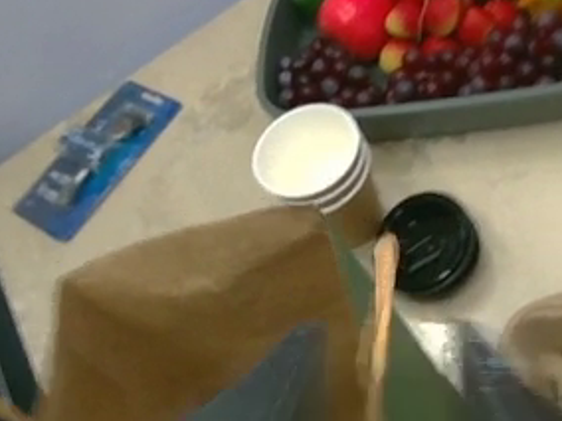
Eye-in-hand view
What distance is pixel [0, 202] from the camera at? Report lengths in cm. Reply in plain English.

The camera sees pixel [0, 202] at a depth of 92.4 centimeters.

Please report the distance between the lens and pixel [127, 56]. Report lengths in cm. Reply in plain English.

The estimated depth of pixel [127, 56] from the camera is 97.2 centimeters.

Camera-to-pixel [93, 208] range? Report lengths in cm. Reply in plain English.

Pixel [93, 208] lies at roughly 85.5 centimeters from the camera.

